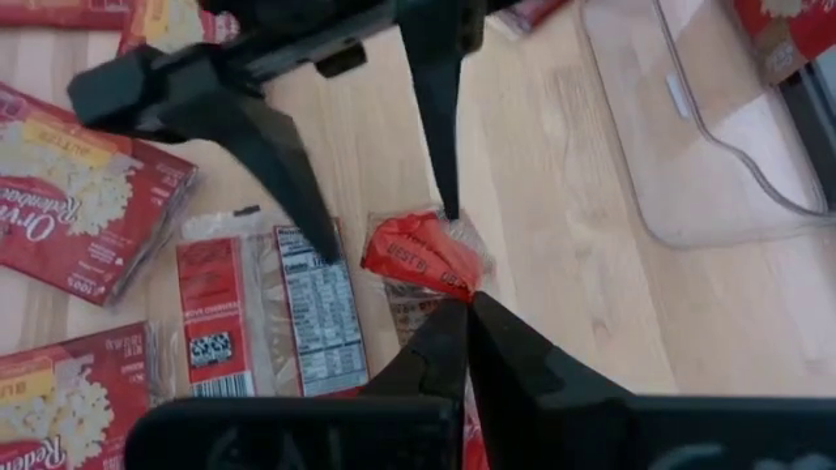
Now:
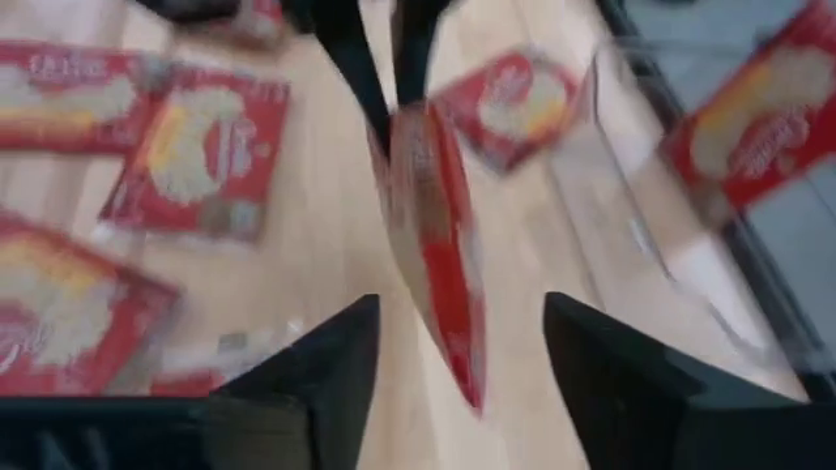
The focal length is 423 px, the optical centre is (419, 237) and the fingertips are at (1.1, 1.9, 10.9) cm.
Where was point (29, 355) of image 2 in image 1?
[64, 226]
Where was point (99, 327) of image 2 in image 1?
[121, 198]
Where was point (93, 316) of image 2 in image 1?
[114, 188]
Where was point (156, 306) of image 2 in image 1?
[170, 180]
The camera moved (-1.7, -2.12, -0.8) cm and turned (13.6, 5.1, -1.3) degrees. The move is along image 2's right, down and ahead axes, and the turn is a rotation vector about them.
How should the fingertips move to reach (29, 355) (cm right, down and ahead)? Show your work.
Same point in image 1: (64, 226)
Lens distortion: small
Without the rotation = (64, 226) rotated by (-13.6, -5.1, 1.3) degrees = (-15, 322)
Parallax in x = -15 - 29 = -44 px
Pixels from centre = -15 - 419 = -434 px
Depth = (focal length * move right - pixels from centre * move ahead) / parallax = (423 * (-1.7) - (-434) * (-0.8)) / (-44) = (-719.1 - 347.2) / (-44) = -1066.3 / (-44) = 24.2 cm
Right of the camera ~ -22.6 cm
Down from the camera ~ 6.9 cm
From the fingertips = (right, down, depth) - fingertips = (-22.6, 6.9, 24.2) - (1.1, 1.9, 10.9) = (-23.7, 5.0, 13.3) cm
Between the fingers? no
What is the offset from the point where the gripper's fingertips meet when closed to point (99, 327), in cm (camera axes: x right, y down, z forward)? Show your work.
Same point in image 1: (121, 198)
Lens distortion: small
Without the rotation = (121, 198) rotated by (-13.6, -5.1, 1.3) degrees = (59, 292)
Parallax in x = 59 - 99 = -40 px
Pixels from centre = 59 - 419 = -360 px
Depth = (focal length * move right - pixels from centre * move ahead) / parallax = (423 * (-1.7) - (-360) * (-0.8)) / (-40) = (-719.1 - 288) / (-40) = -1007.1 / (-40) = 25.2 cm
Right of the camera ~ -19.3 cm
Down from the camera ~ 5.4 cm
From the fingertips = (right, down, depth) - fingertips = (-19.3, 5.4, 25.2) - (1.1, 1.9, 10.9) = (-20.4, 3.5, 14.3) cm
Between the fingers? no
